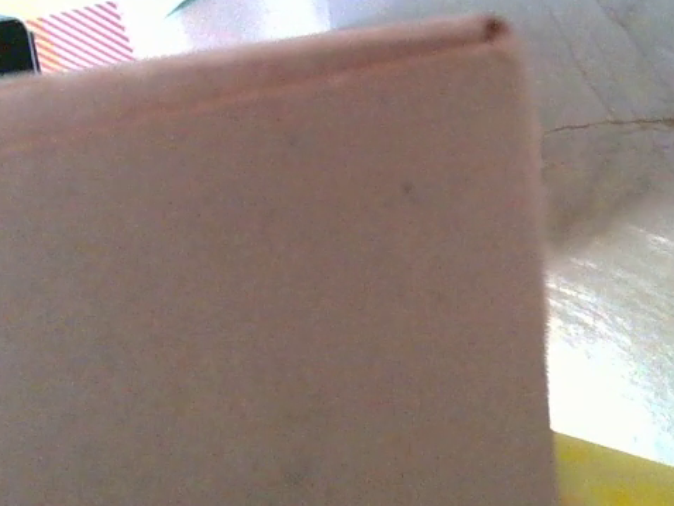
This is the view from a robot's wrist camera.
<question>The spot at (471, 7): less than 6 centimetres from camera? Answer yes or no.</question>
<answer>No.</answer>
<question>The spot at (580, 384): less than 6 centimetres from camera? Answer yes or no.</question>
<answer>No.</answer>
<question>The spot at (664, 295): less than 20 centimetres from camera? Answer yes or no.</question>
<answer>Yes.</answer>
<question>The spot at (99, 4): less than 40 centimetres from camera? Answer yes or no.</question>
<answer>No.</answer>
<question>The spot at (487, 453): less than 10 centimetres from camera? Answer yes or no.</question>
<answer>Yes.</answer>
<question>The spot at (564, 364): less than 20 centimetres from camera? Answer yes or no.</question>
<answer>Yes.</answer>
